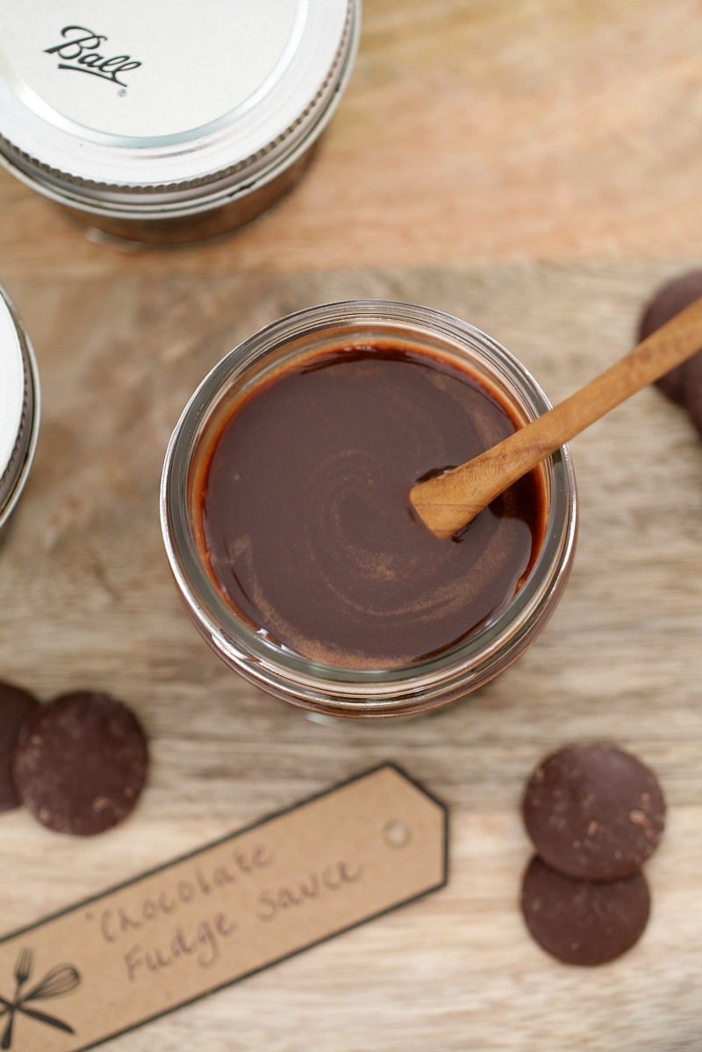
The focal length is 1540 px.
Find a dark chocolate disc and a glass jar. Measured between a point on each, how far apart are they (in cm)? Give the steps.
Dark chocolate disc: at (80, 763), depth ≈ 32.9 cm
Glass jar: at (362, 682), depth ≈ 28.0 cm
Gap in the image plane ≈ 6.4 cm
Depth gap = 32.9 − 28.0 = 4.9 cm
Total distance = √(gap in the image plane² + depth gap²) = √(6.4² + 4.9²) = 8.1 cm
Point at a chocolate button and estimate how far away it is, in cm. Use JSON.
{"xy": [594, 811], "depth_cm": 32.6}
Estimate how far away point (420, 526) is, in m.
0.29
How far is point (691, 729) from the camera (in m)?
0.34
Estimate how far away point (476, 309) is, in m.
0.34
